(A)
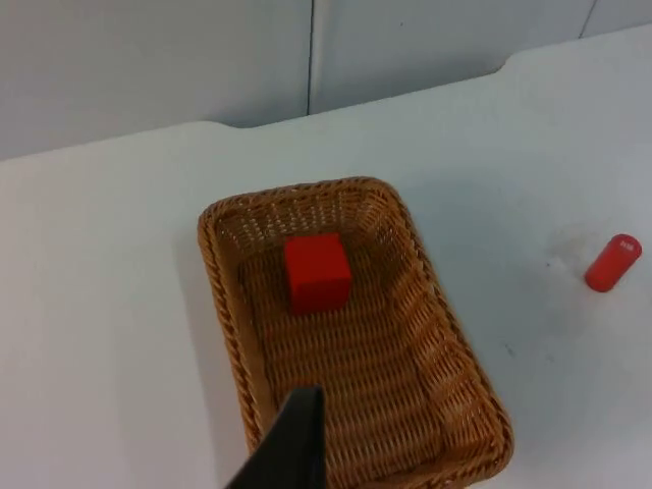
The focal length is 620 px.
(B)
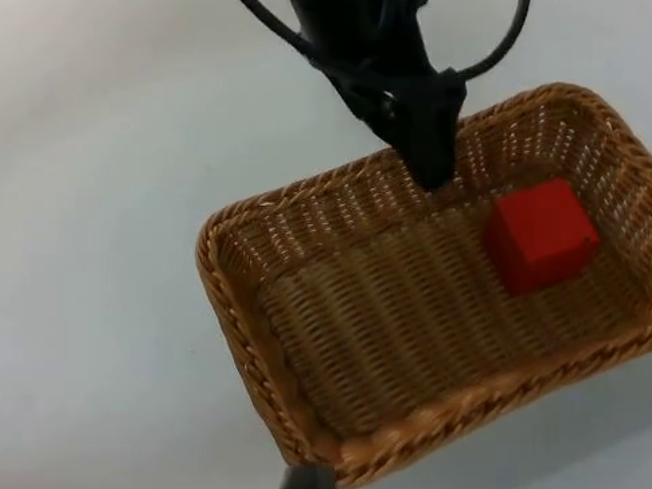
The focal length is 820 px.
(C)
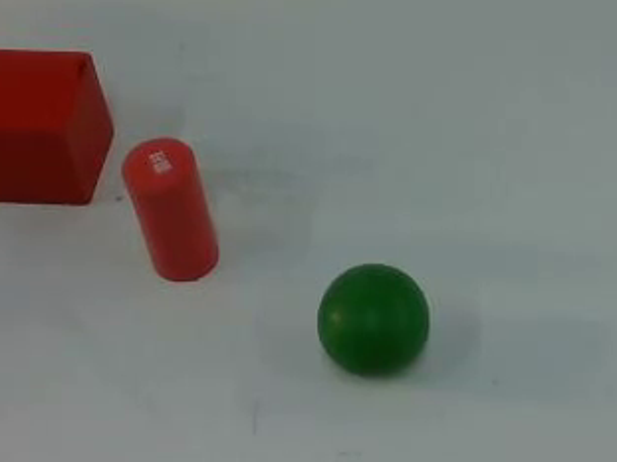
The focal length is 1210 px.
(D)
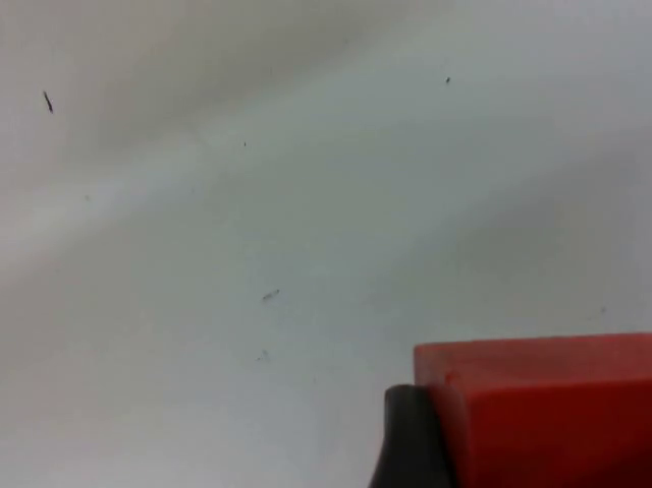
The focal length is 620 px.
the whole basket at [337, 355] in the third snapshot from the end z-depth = 52 cm
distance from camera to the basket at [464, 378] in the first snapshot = 49 cm
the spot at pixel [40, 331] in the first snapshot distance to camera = 54 cm
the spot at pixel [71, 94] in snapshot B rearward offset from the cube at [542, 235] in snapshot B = 14 cm
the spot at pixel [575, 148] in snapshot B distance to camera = 58 cm
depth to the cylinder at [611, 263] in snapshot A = 58 cm
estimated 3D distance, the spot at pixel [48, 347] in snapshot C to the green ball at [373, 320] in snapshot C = 14 cm
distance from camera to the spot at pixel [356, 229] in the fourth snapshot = 40 cm
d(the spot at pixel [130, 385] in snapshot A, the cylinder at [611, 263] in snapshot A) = 44 cm
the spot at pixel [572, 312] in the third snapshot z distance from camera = 49 cm
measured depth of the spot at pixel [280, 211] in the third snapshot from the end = 53 cm
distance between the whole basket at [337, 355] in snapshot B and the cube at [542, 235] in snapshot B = 15 cm
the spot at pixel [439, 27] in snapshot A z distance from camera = 75 cm
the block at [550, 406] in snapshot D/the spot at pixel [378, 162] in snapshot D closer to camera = the block at [550, 406] in snapshot D
